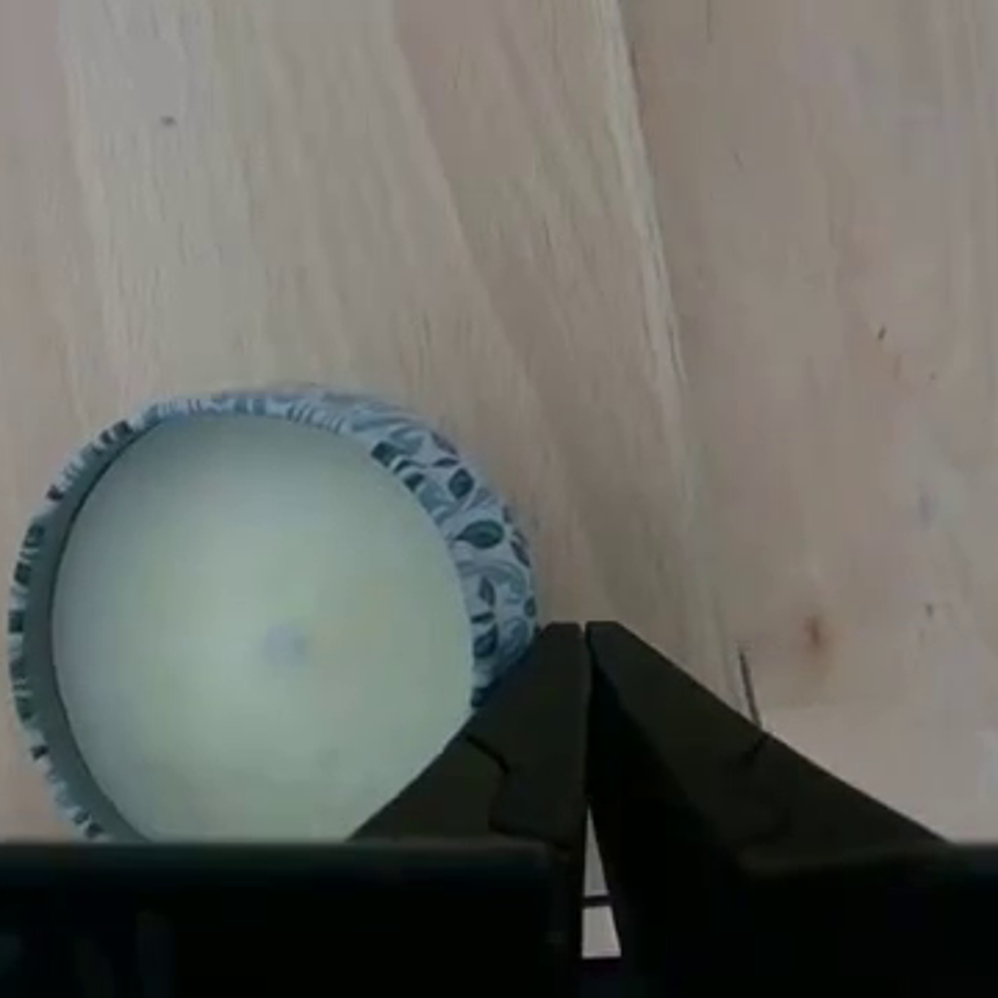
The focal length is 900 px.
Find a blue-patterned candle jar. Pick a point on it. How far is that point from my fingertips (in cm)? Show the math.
Where the fingertips would meet: at (579, 654), depth ≈ 10.9 cm
Blue-patterned candle jar: at (275, 614), depth ≈ 11.0 cm
Ahead = object depth − fingertip depth = 11.0 − 10.9 = 0.1 cm
Right of the fingertips ≈ -3.7 cm
Down from the fingertips ≈ -0.5 cm
Distance = √(ahead² + right² + down²) = √(0.1² + (-3.7)² + (-0.5)²) = 3.7 cm
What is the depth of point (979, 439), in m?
0.25
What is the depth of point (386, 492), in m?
0.10
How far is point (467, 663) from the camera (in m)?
0.10
